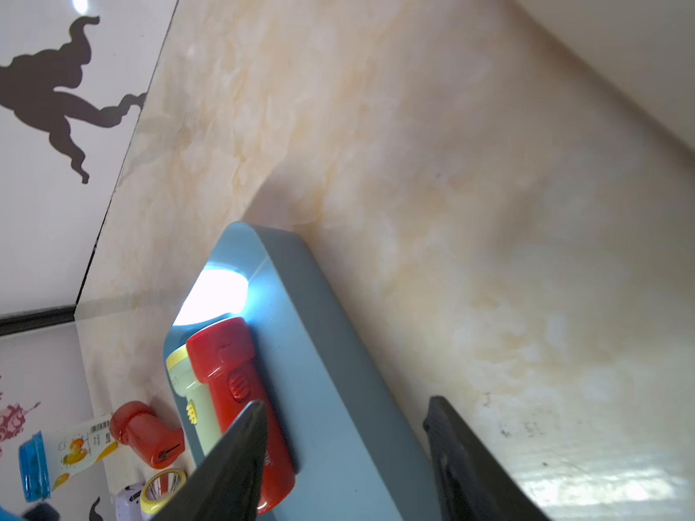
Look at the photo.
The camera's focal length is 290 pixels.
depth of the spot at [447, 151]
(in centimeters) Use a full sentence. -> Along the camera's viewing axis, the spot at [447, 151] is 13.9 centimeters out.
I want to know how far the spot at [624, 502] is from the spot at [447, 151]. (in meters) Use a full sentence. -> A straight line from the spot at [624, 502] to the spot at [447, 151] would be 0.146 meters long.
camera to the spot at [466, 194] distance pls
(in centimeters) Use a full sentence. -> In camera coordinates, the spot at [466, 194] has a depth of 13.5 centimeters.
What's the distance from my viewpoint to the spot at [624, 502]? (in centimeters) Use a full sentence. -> In this image, the depth of the spot at [624, 502] is roughly 11.1 centimeters.
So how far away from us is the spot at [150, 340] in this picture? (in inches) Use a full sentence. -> The spot at [150, 340] is at a depth of 16.0 inches.
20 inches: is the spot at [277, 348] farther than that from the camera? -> no
